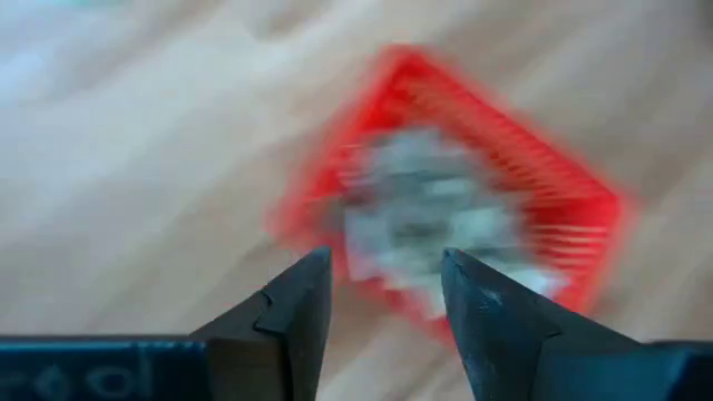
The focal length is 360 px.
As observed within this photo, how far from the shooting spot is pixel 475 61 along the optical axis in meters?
0.252

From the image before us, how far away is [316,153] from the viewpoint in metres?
0.227

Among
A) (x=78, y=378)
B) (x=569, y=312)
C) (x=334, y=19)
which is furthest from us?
(x=334, y=19)

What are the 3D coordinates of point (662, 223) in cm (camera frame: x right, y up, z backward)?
(22.1, -1.4, -26.0)

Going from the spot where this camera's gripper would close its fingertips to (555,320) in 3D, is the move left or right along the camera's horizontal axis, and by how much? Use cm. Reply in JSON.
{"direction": "right", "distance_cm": 2.5}

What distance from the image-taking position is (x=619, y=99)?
0.878 feet

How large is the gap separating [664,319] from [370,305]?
0.211 metres

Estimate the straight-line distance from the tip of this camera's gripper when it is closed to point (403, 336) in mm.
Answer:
129

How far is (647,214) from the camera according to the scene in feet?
0.851

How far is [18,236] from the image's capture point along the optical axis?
0.194 meters

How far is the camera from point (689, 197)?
267mm

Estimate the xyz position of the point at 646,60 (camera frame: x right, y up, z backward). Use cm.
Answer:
(22.2, 11.1, -27.6)

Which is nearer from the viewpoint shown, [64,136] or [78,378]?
[78,378]

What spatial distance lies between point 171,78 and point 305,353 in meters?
0.207

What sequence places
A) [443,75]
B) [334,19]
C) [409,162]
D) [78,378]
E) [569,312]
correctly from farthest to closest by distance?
[334,19] > [409,162] > [443,75] > [569,312] > [78,378]

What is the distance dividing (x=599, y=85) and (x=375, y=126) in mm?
190

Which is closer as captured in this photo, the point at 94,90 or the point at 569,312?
the point at 569,312

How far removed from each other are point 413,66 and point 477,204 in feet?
0.278

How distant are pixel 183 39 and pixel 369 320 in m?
0.207

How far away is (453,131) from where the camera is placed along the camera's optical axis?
21.2 cm

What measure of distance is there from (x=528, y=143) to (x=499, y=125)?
18 mm

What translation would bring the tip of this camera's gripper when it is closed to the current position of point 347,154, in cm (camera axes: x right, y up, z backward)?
(-1.6, 4.3, -6.7)

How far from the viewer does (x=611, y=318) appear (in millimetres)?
245

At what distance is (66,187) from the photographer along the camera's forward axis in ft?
0.659

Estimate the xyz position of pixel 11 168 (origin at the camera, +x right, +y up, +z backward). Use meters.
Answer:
(-0.192, 0.020, -0.197)

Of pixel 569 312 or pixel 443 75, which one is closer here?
pixel 569 312

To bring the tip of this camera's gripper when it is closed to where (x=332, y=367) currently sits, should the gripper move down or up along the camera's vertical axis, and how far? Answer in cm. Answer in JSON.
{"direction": "down", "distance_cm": 7.7}
